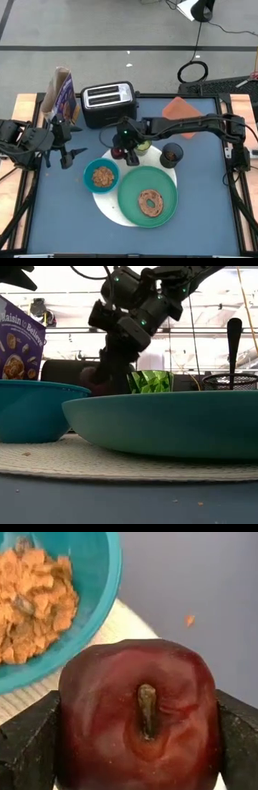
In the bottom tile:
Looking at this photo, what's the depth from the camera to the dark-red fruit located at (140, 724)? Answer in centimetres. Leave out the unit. 8.6
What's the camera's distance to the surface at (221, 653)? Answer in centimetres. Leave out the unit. 22.2
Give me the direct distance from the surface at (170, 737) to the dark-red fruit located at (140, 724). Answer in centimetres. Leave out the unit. 0.9
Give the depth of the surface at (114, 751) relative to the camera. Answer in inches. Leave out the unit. 3.2
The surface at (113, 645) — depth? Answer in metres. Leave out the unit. 0.097
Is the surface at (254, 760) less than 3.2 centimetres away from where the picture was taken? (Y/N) N
